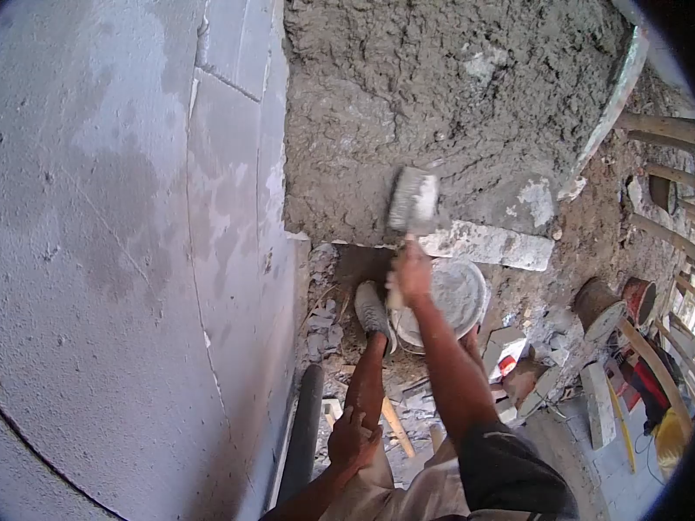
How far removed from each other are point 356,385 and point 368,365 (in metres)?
0.074

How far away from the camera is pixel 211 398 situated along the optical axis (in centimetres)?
24.2

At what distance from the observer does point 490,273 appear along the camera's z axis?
2.849ft

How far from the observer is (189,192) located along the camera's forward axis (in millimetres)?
189

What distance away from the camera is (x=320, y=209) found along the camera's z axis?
22.11 inches

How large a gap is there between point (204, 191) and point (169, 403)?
192 millimetres

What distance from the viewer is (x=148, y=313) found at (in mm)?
142

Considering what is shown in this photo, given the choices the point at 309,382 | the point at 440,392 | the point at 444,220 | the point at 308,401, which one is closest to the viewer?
the point at 440,392

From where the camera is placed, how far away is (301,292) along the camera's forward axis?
0.894 m

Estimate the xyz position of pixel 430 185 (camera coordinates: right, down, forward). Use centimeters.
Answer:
(17.6, -15.7, 52.4)

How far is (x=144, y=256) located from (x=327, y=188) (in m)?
0.448

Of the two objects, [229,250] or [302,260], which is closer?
[229,250]

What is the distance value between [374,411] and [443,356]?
340 millimetres

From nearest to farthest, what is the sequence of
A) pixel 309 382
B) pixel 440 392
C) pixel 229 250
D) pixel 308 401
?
1. pixel 229 250
2. pixel 440 392
3. pixel 308 401
4. pixel 309 382

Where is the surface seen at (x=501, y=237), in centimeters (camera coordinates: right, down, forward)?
(39.1, -5.9, 59.4)

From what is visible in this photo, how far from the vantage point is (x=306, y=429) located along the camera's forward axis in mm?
706

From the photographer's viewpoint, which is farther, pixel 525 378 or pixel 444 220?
pixel 525 378

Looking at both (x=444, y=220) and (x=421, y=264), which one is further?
(x=444, y=220)

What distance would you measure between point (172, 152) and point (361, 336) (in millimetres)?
902

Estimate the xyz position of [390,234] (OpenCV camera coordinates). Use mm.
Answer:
(95, -57, 582)

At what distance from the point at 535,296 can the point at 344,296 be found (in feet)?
2.589

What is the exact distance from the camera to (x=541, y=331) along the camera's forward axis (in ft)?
3.205

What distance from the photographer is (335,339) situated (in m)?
0.984
